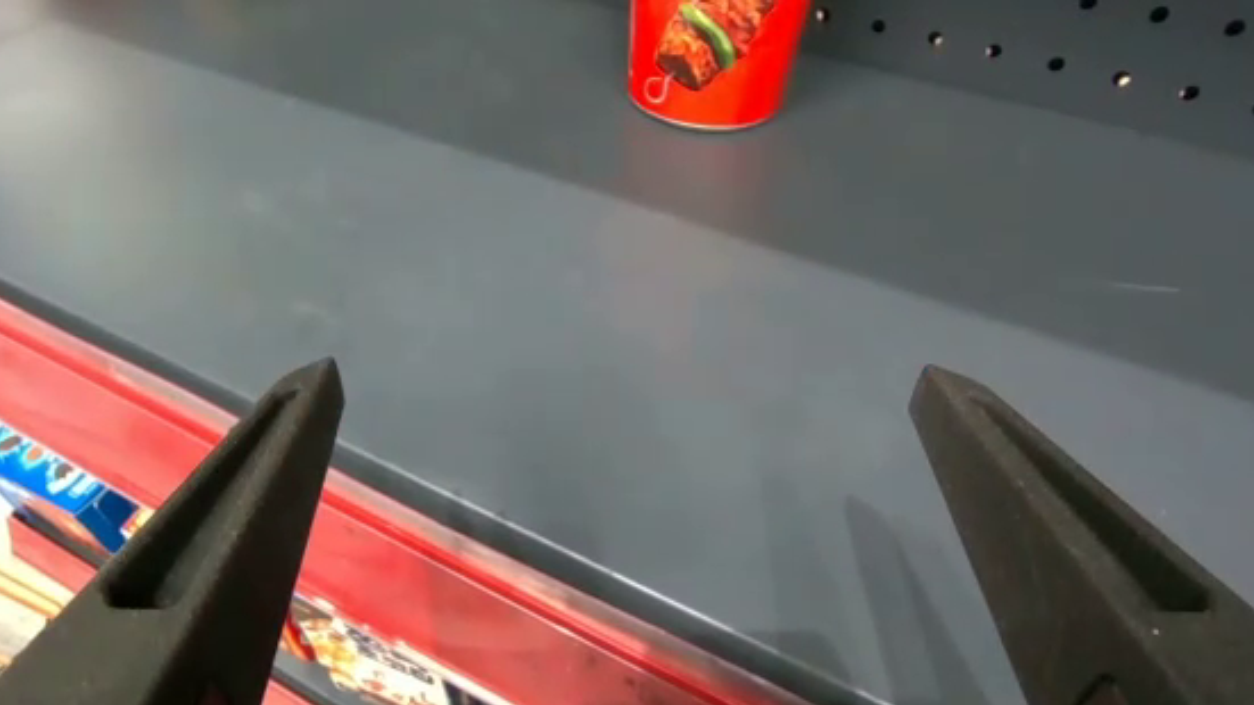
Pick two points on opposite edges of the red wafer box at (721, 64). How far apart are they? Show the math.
True size ≈ 6.0 cm
Opposite edges: (631, 64), (790, 64)
Apparent size = 790 - 631 = 159 px
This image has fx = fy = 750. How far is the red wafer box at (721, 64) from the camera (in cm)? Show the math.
Depth = focal length * true size / apparent size = 750 * 6.0 / 159 = 28.3 cm
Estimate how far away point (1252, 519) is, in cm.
17.9
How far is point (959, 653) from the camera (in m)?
0.16
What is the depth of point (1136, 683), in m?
0.07
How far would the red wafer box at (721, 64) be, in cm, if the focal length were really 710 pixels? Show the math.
Depth = focal length * true size / apparent size = 710 * 6.0 / 159 = 26.8 cm
